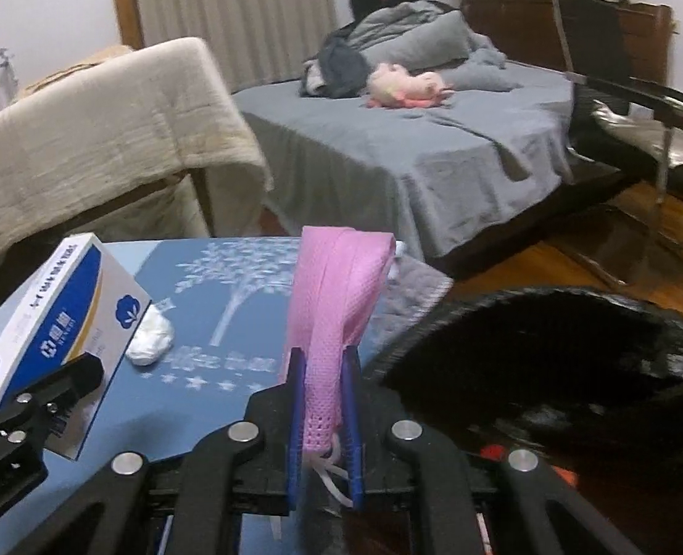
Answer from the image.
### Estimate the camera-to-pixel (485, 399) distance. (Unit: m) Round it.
0.34 meters

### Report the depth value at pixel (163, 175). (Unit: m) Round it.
0.70 meters

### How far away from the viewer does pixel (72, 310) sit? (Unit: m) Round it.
0.14 meters

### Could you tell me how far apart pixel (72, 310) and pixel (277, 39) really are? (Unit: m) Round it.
2.86 meters

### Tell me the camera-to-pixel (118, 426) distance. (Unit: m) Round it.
0.27 meters

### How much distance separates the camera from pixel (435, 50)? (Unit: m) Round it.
1.38 meters

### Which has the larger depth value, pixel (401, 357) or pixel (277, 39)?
pixel (277, 39)

